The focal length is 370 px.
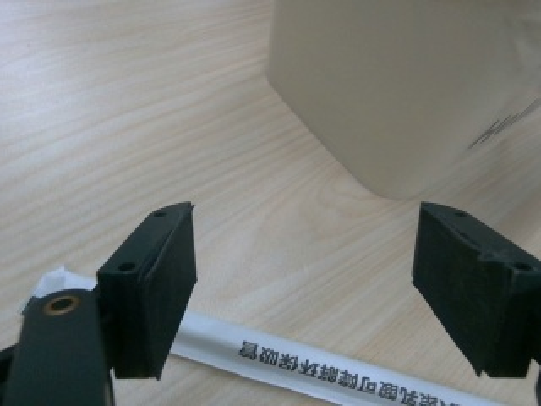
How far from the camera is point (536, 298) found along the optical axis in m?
0.066

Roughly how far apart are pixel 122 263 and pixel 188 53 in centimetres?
22.1

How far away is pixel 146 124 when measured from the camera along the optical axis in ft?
0.706

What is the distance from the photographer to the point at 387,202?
0.212 meters

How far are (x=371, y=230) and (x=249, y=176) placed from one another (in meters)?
0.073

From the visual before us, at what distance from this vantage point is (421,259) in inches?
3.84

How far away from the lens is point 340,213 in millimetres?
202

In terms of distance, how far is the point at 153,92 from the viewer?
230mm

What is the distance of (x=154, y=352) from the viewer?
0.241 ft

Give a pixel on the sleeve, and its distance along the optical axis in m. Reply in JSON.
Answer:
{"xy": [300, 362], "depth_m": 0.148}

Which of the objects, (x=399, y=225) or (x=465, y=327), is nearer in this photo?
(x=465, y=327)

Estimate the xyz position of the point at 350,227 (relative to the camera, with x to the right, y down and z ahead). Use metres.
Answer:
(0.044, 0.013, 0.199)

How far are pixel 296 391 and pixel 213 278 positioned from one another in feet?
0.198

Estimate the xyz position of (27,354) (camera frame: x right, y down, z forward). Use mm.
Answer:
(-36, 23, 55)

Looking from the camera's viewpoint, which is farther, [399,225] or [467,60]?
[399,225]

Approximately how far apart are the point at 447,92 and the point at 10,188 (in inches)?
8.05

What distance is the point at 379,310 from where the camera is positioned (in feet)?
0.576

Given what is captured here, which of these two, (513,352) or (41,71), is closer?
(513,352)
